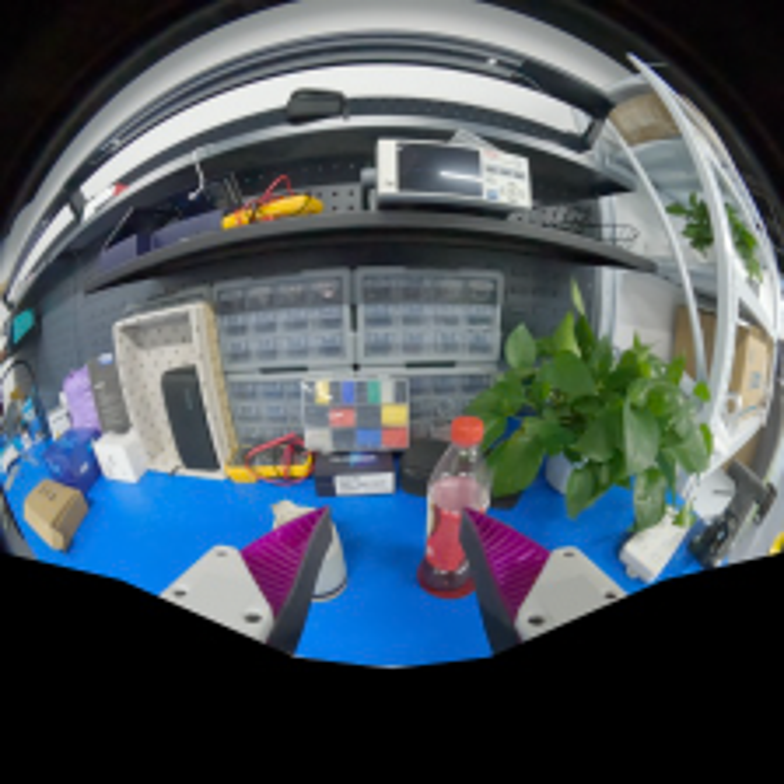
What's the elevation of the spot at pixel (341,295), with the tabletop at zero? 340mm
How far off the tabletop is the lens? 355mm
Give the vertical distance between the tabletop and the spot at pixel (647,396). 242mm
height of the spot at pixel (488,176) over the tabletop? 512mm
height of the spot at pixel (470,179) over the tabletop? 503mm
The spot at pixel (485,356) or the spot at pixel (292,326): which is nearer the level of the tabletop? the spot at pixel (485,356)
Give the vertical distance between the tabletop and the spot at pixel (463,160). 530mm
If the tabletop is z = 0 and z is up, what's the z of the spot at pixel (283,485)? 0mm
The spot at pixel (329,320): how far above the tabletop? 296mm
